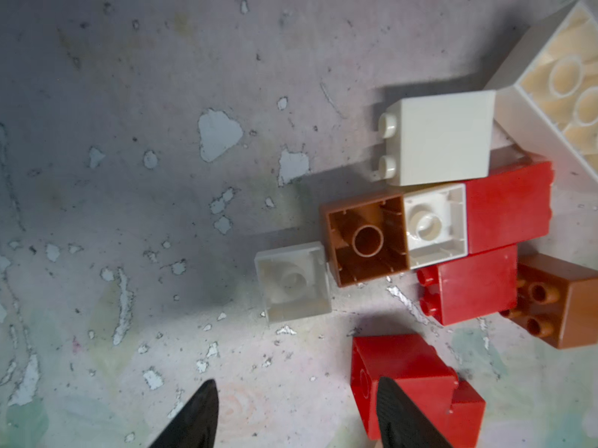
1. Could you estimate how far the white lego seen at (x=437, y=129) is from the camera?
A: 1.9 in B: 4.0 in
B
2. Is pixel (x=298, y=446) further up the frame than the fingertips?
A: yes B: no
B
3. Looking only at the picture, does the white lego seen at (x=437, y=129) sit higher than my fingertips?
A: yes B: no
A
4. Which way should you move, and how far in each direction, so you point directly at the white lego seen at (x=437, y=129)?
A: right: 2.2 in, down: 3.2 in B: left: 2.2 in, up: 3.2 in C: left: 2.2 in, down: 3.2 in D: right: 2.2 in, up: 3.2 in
D
